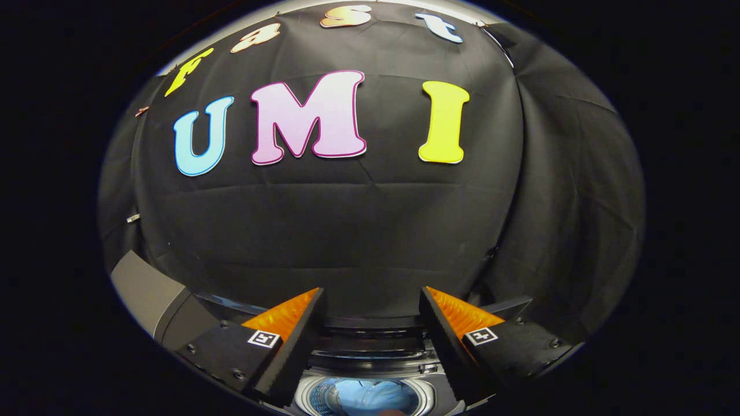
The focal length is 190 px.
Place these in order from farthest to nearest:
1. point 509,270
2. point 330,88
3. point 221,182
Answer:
point 509,270 > point 221,182 > point 330,88

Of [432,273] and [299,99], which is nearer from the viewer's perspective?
[299,99]

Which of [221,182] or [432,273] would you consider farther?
[432,273]

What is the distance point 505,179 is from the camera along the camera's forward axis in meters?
0.543

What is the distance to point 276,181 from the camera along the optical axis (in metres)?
0.498

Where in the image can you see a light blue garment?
[370, 396]

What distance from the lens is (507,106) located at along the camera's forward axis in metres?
0.431

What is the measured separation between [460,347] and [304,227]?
0.559 metres

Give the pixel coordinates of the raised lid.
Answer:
(147, 294)

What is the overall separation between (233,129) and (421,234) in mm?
735

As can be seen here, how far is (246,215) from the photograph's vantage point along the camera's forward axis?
1.727 feet

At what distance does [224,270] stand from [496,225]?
1.138m

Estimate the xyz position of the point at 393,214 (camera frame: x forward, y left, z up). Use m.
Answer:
(0.563, -0.060, 0.005)

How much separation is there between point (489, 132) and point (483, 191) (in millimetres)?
234

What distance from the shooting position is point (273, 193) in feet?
1.672

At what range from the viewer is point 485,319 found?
82 millimetres

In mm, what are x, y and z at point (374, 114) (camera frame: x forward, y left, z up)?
(448, -1, 318)

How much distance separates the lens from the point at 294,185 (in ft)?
1.666

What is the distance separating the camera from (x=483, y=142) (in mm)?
490
